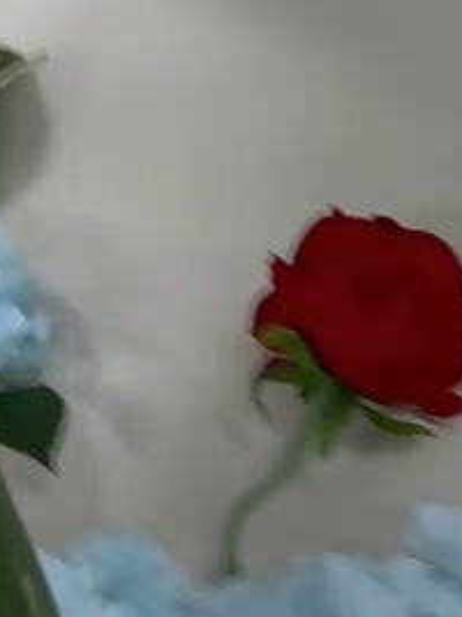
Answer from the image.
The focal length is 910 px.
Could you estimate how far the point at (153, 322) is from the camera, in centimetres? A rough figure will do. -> Its depth is about 44 cm.
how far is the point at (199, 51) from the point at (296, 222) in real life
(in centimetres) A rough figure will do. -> Roughly 14 cm in a straight line.
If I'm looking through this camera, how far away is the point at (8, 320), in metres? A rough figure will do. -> It's 0.43 m away.
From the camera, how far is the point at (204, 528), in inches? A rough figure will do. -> Maybe 15 in.
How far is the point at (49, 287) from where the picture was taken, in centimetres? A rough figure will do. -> I'd estimate 49 cm.
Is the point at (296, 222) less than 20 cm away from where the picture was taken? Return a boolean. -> False
